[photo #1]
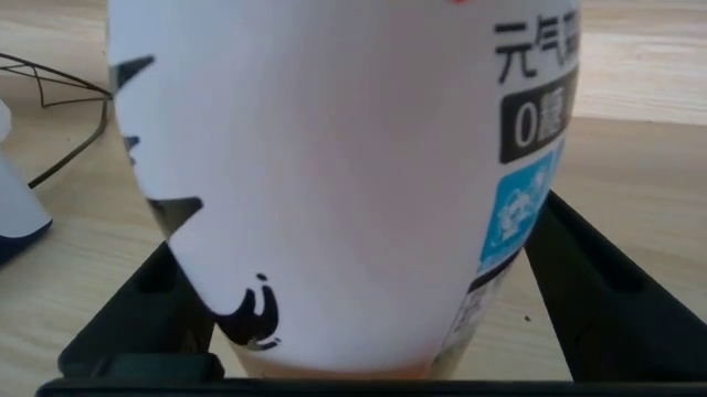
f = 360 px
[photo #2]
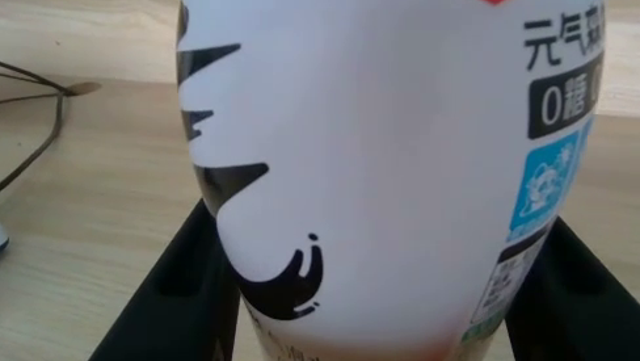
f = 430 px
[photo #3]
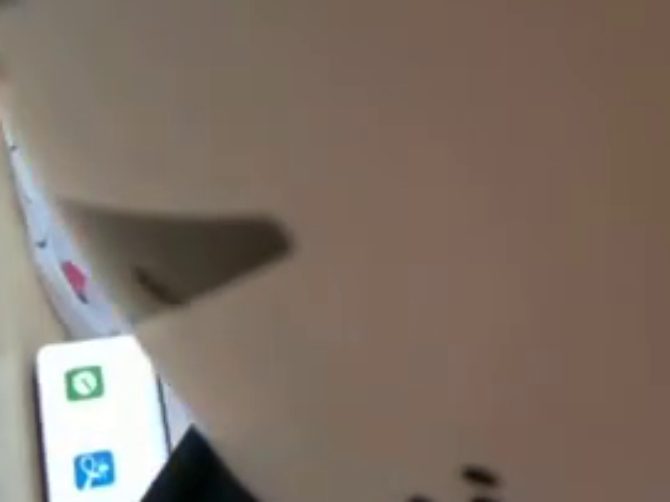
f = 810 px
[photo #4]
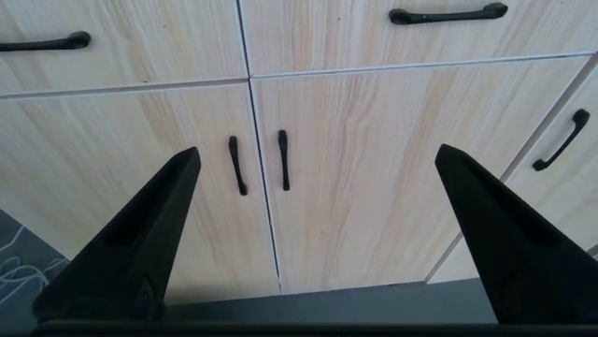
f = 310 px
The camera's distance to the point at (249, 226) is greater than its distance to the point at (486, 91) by 17.1 centimeters.
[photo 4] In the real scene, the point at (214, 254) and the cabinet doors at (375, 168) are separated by 40.8 centimeters, point to point.
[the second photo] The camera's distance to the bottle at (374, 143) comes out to 5.8 centimeters.
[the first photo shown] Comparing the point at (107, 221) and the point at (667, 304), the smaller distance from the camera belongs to the point at (667, 304).
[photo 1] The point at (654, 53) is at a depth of 33.1 centimeters.
